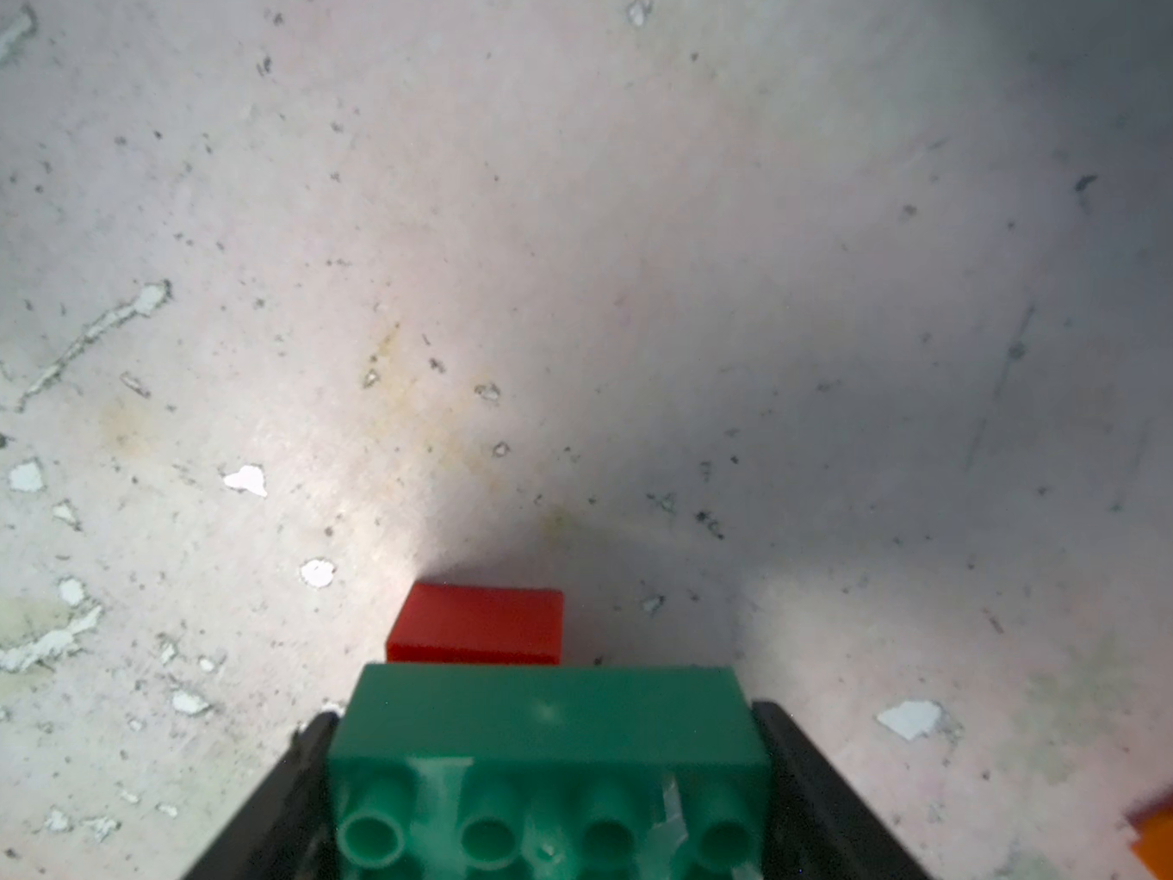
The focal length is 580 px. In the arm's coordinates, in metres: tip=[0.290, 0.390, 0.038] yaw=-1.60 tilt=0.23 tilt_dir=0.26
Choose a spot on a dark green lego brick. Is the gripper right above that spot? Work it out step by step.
Dark green lego brick: pixel (521, 781)
Going straight down, the gripper lands at: (535, 727)
Offset right in the picture: about -0.001 m
Offset up in the picture: about 0.008 m (as if seen from straight overhead; perspective puts the point's pixel below the landing spot)
Picture right, in the arm's axes = (cos(yaw), sin(yaw)) = (cos(-1.60), sin(-1.60)) = (-0.029, -1.000)
Picture up, in the arm's axes = (-sin(yaw), cos(yaw)) = (1.000, -0.029)
Move = offset right * picture right + offset up * picture up = -0.001 * (-0.029, -1.000) + 0.008 * (1.000, -0.029) = (0.008, 0.001) m
Target = tip + move = (0.290, 0.390) + (0.008, 0.001) = (0.298, 0.391) m
Length of the move = sqrt(0.008^2 + 0.001^2) = 0.008 m
Lined up (within 0.02 m)? 0.008 < 0.02, so yes
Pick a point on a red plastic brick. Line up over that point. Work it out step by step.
Red plastic brick: pixel (458, 623)
Going straight down, the gripper lands at: (535, 727)
Offset right in the picture: about -0.016 m
Offset up in the picture: about 0.007 m
Picture right, in the arm's axes = (cos(yaw), sin(yaw)) = (cos(-1.60), sin(-1.60)) = (-0.029, -1.000)
Picture up, in the arm's axes = (-sin(yaw), cos(yaw)) = (1.000, -0.029)
Move = offset right * picture right + offset up * picture up = -0.016 * (-0.029, -1.000) + 0.007 * (1.000, -0.029) = (0.007, 0.016) m
Target = tip + move = (0.290, 0.390) + (0.007, 0.016) = (0.297, 0.406) m
Length of the move = sqrt(0.007^2 + 0.016^2) = 0.017 m
Lined up before moving (within 0.02 m)? 0.017 < 0.02, so yes
